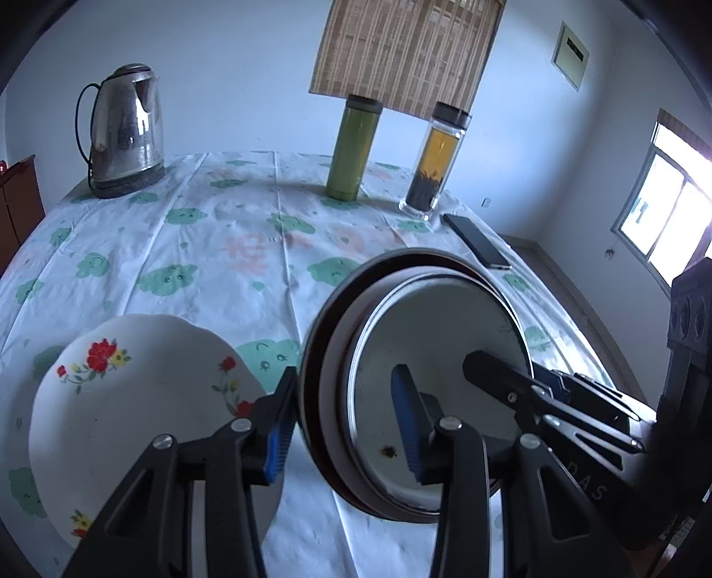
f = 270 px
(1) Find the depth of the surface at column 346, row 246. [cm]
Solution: 33 cm
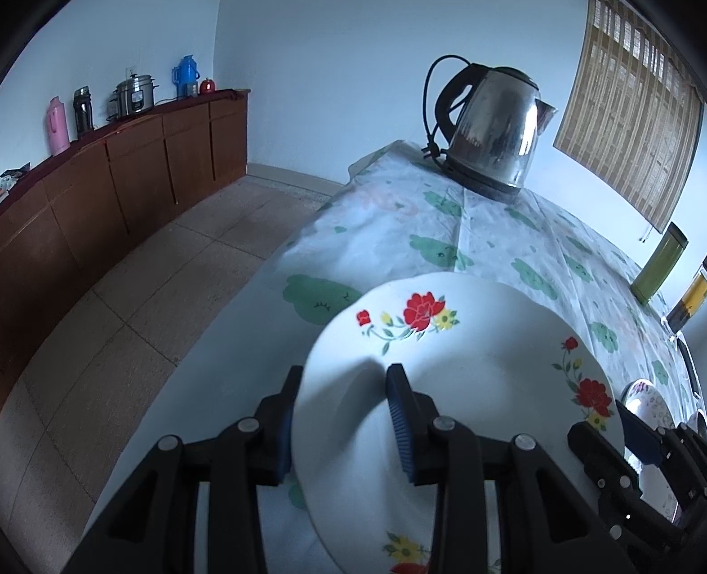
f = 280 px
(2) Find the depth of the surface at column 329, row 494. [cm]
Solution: 7 cm
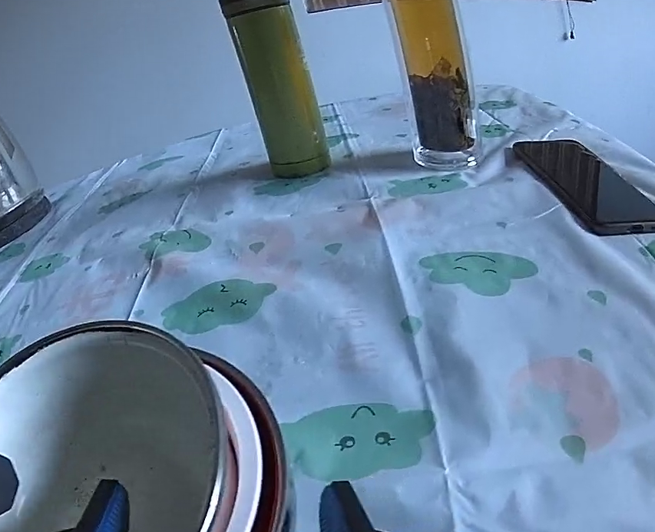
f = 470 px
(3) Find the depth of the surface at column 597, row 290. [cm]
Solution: 23 cm
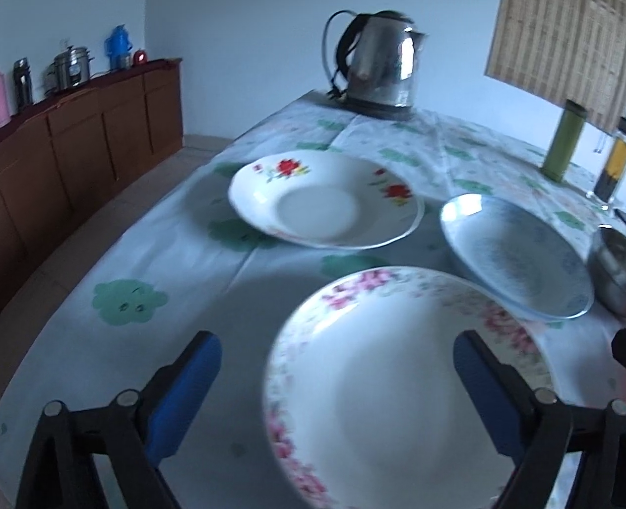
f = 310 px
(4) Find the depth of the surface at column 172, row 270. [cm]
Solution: 22 cm
